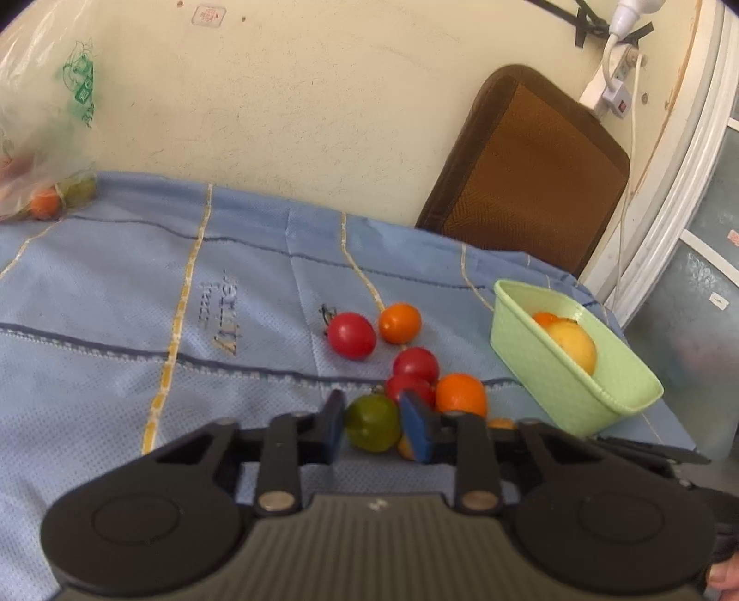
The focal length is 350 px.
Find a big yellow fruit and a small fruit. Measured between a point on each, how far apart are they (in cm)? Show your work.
Big yellow fruit: pixel (568, 334), depth ≈ 25.1 cm
Small fruit: pixel (398, 324), depth ≈ 24.3 cm
Gap in the image plane ≈ 14.2 cm
Depth gap = 25.1 − 24.3 = 0.8 cm
Straight-line distance = √(gap in the image plane² + depth gap²) = √(14.2² + 0.8²) = 14.2 cm
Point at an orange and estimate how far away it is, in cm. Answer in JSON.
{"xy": [457, 391], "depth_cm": 17.9}
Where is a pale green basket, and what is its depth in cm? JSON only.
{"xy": [581, 403], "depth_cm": 21.6}
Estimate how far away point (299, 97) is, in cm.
31.2
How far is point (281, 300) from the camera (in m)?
0.243
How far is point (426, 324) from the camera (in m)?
0.292
